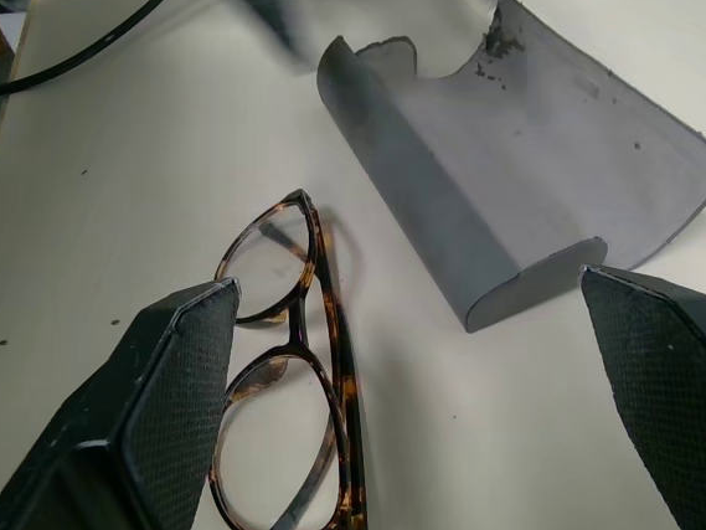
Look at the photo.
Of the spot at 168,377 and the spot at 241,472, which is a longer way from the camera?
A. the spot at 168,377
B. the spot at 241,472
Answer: B
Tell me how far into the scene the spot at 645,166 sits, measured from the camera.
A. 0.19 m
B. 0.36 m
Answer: A
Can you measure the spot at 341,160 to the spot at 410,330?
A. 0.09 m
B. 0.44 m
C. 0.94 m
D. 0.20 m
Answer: A
